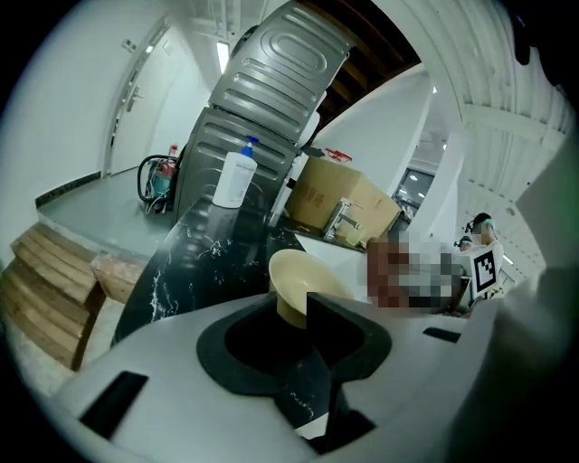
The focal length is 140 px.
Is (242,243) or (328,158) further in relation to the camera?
(328,158)

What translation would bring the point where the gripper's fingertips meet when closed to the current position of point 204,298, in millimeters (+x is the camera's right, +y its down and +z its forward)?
(-97, 21, 10)

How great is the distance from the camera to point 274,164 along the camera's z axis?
65.7 centimetres

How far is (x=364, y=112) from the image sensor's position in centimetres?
131.4

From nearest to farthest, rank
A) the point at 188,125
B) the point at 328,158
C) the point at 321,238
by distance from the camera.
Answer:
the point at 321,238, the point at 328,158, the point at 188,125

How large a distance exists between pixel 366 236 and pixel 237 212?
80.1 cm

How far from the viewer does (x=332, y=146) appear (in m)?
1.766

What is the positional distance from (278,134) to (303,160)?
677mm

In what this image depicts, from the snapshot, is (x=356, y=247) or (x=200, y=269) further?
(x=356, y=247)

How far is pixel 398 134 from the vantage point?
90.8 centimetres

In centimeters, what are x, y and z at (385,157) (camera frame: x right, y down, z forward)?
(87.6, -64.4, 101.3)

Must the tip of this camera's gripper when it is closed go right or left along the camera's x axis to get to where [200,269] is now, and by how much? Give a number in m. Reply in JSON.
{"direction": "left", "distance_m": 0.120}

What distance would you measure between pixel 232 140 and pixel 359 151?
1365 mm

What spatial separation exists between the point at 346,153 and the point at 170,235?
1.836 metres

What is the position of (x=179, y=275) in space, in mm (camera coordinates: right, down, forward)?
(-125, 54, 126)

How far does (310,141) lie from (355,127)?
1.074 meters

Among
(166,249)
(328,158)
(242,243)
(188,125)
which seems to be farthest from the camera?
(188,125)

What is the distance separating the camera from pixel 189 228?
20.3 centimetres

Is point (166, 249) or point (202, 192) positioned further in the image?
point (202, 192)

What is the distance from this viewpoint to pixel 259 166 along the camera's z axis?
641 mm

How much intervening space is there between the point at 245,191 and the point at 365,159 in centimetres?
137.2

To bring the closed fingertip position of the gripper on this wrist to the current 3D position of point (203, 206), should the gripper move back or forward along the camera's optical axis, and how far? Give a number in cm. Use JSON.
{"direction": "forward", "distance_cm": 18.3}

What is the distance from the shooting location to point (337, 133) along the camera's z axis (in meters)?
1.713

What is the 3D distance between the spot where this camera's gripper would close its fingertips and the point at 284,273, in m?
0.051

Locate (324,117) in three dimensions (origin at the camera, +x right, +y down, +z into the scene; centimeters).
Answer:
(52.4, -169.1, 170.2)

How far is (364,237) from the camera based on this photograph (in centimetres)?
81.8

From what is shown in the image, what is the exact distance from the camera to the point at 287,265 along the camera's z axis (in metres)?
0.163
